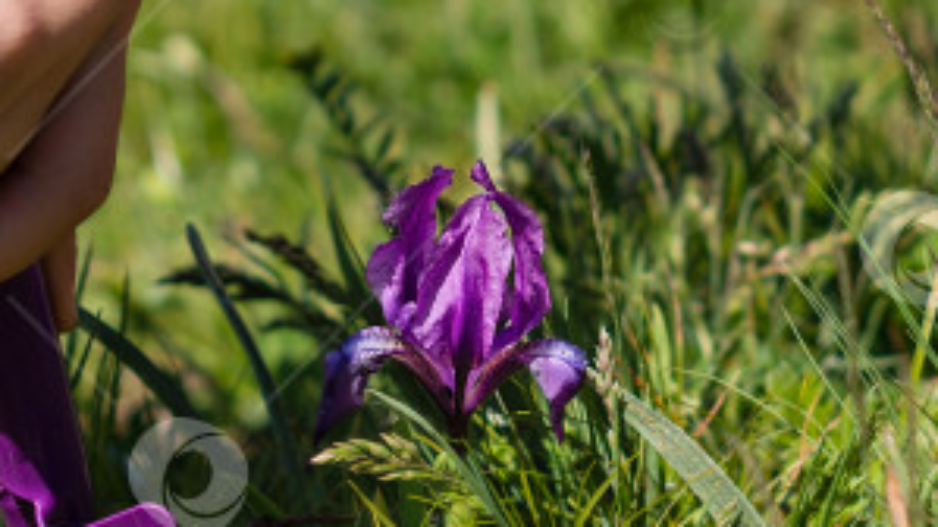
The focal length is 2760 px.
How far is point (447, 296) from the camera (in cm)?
49.6
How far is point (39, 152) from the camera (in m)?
0.468
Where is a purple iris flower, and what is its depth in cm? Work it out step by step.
Location: (456, 305)
Opposite edges: (321, 434), (516, 199)
Size in pixels = √((516 - 321)² + (434 - 199)²) = 305 px
Physical size ≈ 5.5 cm
Distance from the camera = focal length × physical size / size in pixels = 2760 × 5.5 / 305 = 49.8 cm
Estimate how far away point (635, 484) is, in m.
0.514
